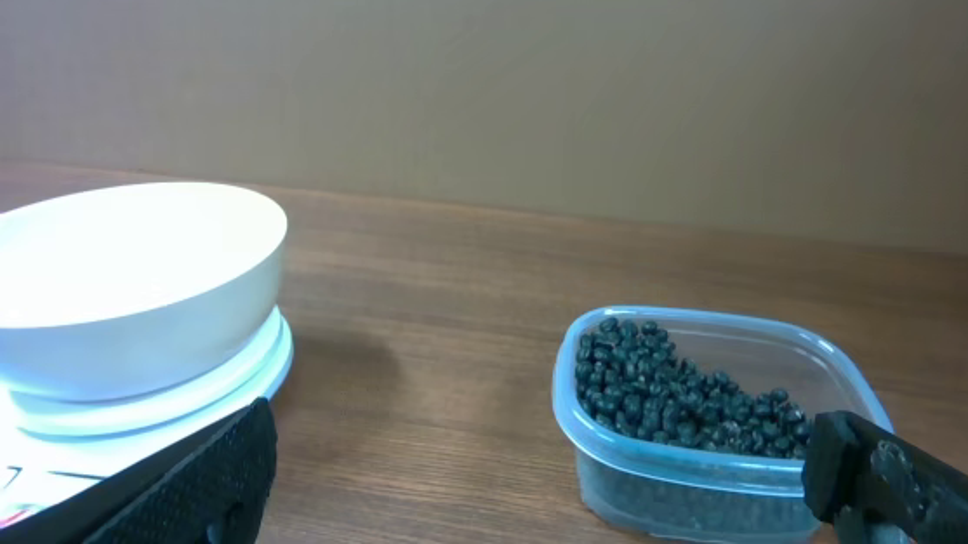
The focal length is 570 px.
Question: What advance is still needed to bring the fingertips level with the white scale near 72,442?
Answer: Approximately 137 mm.

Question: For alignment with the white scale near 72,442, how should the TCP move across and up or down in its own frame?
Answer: Left 241 mm, down 142 mm.

